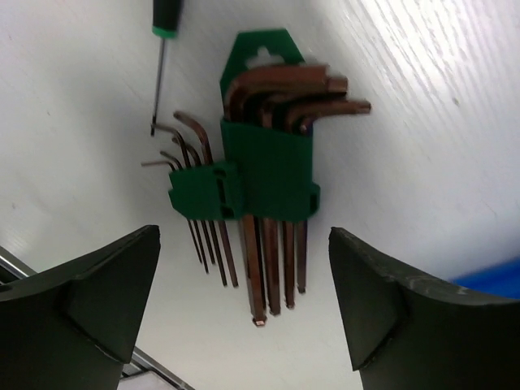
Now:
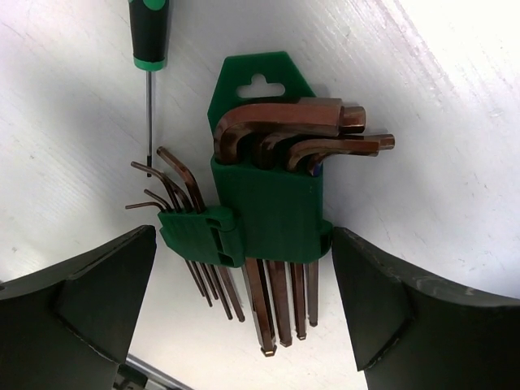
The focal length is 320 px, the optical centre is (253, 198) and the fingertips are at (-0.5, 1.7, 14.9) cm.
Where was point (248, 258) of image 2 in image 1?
[246, 216]
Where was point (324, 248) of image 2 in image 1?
[313, 208]
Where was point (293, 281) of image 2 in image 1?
[285, 243]
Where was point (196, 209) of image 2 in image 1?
[204, 164]
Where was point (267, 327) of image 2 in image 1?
[259, 294]
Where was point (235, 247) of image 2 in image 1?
[236, 199]
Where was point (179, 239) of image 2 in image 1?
[186, 198]
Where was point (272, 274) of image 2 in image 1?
[266, 234]
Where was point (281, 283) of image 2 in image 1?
[273, 244]
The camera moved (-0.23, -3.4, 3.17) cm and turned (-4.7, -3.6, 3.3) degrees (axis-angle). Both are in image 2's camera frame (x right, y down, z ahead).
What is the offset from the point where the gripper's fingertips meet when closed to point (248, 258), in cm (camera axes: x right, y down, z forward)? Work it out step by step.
In image 1: (246, 216)
Lens distortion: small
Corrected for the turn = (246, 216) rotated by (4.7, 3.6, -3.3) degrees = (266, 190)
Parallax in y = 190 − 258 = -68 px
Pixels from centre = 190 − 198 = -8 px
Depth = (focal length × move down − pixels from centre × move ahead) ÷ parallax = (320 × (-3.4) − (-8) × 3.17) ÷ (-68) = (-1088 − (-25.36)) ÷ (-68) = -1062.64 ÷ (-68) = 15.6 cm
Right of the camera = (x − centre x) × depth ÷ focal length = (248 − 253) × 15.6 ÷ 320 = -0.2 cm
Down from the camera = (y − centre y) × depth ÷ focal length = (258 − 198) × 15.6 ÷ 320 = 2.9 cm
From the fingertips = (right, down, depth) − fingertips = (-0.2, 2.9, 15.6) − (-0.5, 1.7, 14.9) = (0.3, 1.2, 0.7) cm
Is that point where the fingertips would close? maybe
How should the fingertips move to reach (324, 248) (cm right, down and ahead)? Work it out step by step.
In image 1: (313, 208)
Lens distortion: small
Corrected for the turn = (313, 208) rotated by (4.7, 3.6, -3.3) degrees = (334, 178)
Parallax in y = 178 − 248 = -70 px
Pixels from centre = 178 − 198 = -20 px
Depth = (focal length × move down − pixels from centre × move ahead) ÷ parallax = (320 × (-3.4) − (-20) × 3.17) ÷ (-70) = (-1088 − (-63.4)) ÷ (-70) = -1024.6 ÷ (-70) = 14.6 cm
Right of the camera = (x − centre x) × depth ÷ focal length = (324 − 253) × 14.6 ÷ 320 = 3.2 cm
Down from the camera = (y − centre y) × depth ÷ focal length = (248 − 198) × 14.6 ÷ 320 = 2.3 cm
From the fingertips = (right, down, depth) − fingertips = (3.2, 2.3, 14.6) − (-0.5, 1.7, 14.9) = (3.7, 0.6, -0.3) cm
Is that point where the fingertips would close? maybe
